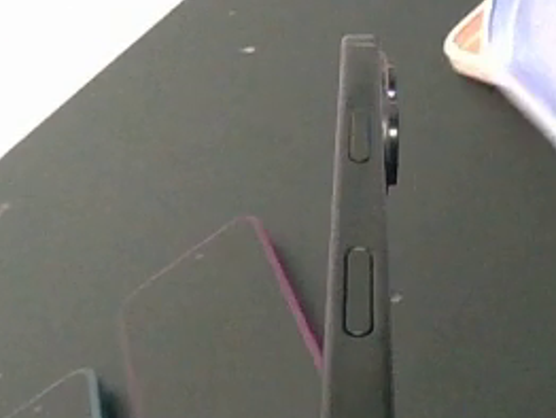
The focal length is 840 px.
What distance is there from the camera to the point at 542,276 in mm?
253

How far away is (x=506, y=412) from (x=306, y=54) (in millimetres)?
267

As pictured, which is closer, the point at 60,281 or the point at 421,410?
the point at 421,410

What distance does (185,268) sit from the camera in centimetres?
34.8

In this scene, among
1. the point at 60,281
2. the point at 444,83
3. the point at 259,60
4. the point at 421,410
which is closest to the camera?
the point at 421,410

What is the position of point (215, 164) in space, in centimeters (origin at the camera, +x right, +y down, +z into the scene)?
(-3.0, -2.1, 41.8)

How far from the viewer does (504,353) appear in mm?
240

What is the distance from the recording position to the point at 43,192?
1.669 feet

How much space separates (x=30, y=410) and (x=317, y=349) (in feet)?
0.44

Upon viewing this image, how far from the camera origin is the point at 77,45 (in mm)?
591

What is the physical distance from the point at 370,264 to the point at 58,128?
1.599ft

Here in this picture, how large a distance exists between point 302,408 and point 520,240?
90mm

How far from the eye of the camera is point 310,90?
41.9 cm

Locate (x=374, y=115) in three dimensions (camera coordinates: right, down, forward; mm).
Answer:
(17, -16, 147)

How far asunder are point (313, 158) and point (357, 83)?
0.21 meters

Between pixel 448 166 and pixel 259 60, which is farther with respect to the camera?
pixel 259 60

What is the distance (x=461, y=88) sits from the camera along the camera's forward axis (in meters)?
0.35

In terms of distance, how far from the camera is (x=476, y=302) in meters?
0.26

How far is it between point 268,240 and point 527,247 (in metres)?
0.11

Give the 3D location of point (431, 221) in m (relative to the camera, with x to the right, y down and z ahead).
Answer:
(0.056, 0.005, 0.300)

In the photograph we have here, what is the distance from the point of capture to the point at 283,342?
0.28 metres

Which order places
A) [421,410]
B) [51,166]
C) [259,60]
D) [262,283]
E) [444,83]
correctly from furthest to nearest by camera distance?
1. [51,166]
2. [259,60]
3. [444,83]
4. [262,283]
5. [421,410]
